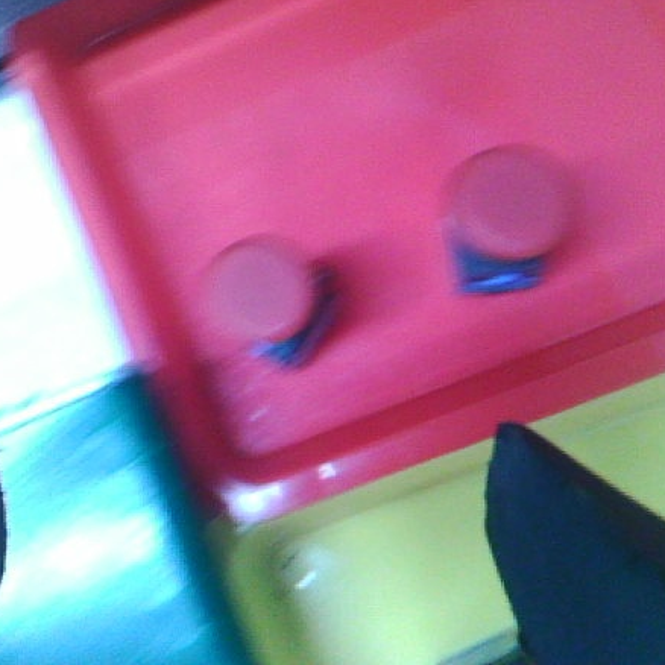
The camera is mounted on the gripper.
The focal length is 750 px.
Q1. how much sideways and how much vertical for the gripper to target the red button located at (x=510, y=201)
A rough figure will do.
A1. Right: 80 mm / up: 12 mm

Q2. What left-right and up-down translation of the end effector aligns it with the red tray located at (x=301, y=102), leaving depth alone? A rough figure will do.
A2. Right: 23 mm / up: 28 mm

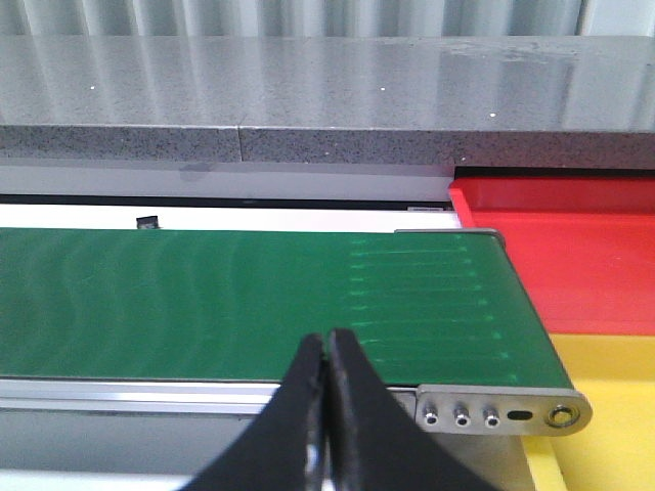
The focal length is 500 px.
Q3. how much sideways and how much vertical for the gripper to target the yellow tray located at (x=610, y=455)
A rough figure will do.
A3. Right: 155 mm / down: 144 mm

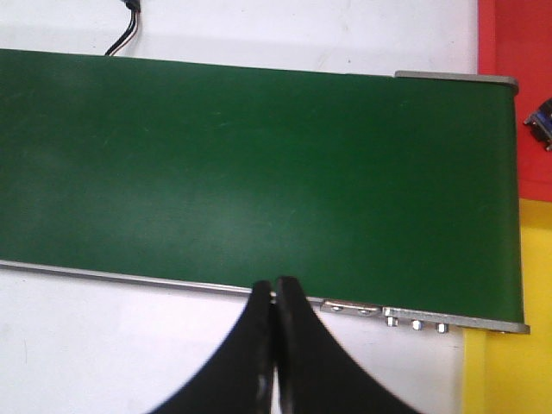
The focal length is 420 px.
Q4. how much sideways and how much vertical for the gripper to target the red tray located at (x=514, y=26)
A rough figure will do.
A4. Right: 204 mm / up: 79 mm

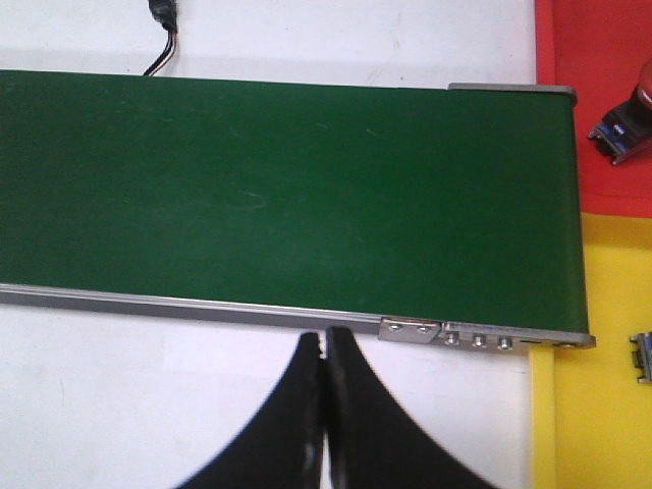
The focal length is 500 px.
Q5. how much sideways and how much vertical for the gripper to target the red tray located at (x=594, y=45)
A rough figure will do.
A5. Right: 215 mm / up: 69 mm

